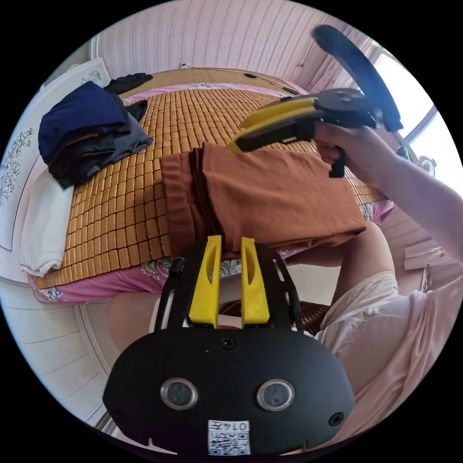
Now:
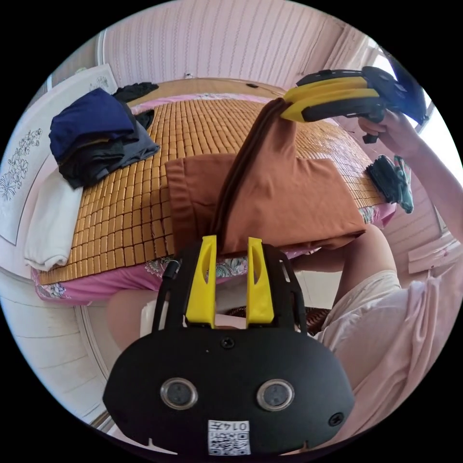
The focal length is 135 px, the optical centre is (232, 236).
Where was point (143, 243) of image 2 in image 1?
[138, 244]
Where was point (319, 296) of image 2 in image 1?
[316, 291]
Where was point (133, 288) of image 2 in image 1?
[129, 290]
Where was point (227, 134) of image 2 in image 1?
[225, 125]
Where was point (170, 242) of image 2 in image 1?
[166, 243]
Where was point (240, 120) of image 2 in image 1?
[238, 110]
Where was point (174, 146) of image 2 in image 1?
[169, 138]
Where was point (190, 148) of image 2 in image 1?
[185, 140]
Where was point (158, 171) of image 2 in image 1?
[151, 166]
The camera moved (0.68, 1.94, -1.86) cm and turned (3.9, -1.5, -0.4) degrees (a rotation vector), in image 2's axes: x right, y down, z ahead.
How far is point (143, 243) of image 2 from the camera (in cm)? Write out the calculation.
Same point in image 1: (138, 244)
Lens distortion: too large to triangulate
Depth by eye: about 31.9 cm
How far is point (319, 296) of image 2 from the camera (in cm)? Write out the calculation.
Same point in image 1: (316, 291)
Lens distortion: too large to triangulate
Depth by eye: about 107.6 cm
